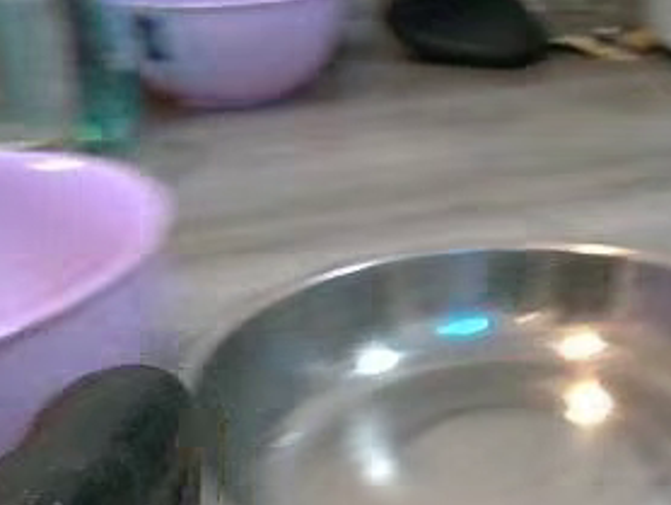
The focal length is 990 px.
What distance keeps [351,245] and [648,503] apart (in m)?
0.187

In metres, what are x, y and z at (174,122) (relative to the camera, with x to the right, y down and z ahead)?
(-0.085, -0.069, 0.561)

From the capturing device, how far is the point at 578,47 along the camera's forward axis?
2.162 feet

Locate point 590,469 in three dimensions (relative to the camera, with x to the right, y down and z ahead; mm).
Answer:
(59, 50, 220)

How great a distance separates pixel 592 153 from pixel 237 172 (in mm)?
165

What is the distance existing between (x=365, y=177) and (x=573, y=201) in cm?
9.7

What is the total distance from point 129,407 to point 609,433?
167 millimetres

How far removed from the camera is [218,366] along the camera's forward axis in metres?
0.230

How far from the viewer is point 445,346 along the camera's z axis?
0.259 m

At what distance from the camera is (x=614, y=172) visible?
0.432 m

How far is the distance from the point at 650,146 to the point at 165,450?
41.5cm

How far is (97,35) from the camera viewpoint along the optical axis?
19.52 inches

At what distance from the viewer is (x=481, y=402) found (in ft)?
0.809

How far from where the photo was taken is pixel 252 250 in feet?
1.232

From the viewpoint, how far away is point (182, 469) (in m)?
0.098

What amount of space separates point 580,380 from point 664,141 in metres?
0.261

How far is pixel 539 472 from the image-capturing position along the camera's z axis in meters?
0.222

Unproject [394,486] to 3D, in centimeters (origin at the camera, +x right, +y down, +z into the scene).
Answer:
(1.3, 5.3, 22.1)
